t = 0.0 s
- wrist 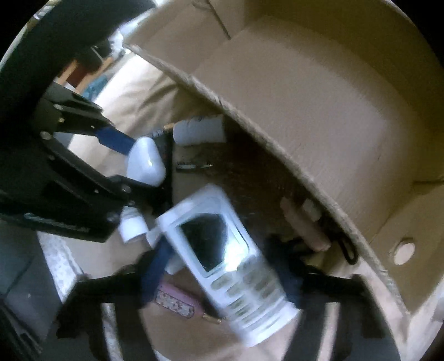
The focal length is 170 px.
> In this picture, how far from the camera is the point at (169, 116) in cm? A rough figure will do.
~16 centimeters
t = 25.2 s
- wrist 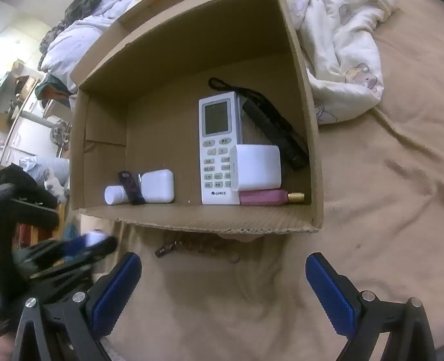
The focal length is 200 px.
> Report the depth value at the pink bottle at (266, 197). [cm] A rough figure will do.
~18 centimeters
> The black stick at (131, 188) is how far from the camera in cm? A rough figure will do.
~25 centimeters
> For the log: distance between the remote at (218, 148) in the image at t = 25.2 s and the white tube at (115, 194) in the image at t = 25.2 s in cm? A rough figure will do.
~16 centimeters
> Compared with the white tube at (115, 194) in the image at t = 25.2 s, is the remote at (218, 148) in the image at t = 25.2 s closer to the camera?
yep
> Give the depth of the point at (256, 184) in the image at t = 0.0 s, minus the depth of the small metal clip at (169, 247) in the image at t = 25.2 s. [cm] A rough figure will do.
-9 centimeters
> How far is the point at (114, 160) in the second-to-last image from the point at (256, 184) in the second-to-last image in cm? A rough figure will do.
~15 centimeters
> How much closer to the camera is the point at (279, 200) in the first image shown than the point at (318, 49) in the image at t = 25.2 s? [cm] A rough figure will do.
4 centimeters
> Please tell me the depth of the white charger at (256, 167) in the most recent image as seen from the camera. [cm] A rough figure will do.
~17 centimeters
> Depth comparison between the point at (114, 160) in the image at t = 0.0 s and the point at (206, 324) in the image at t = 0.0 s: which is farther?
the point at (114, 160) in the image at t = 0.0 s
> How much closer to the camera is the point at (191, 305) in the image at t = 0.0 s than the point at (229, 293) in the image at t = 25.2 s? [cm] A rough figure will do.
5 centimeters
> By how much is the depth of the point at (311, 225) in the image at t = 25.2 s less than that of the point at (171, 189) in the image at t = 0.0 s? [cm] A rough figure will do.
5 centimeters
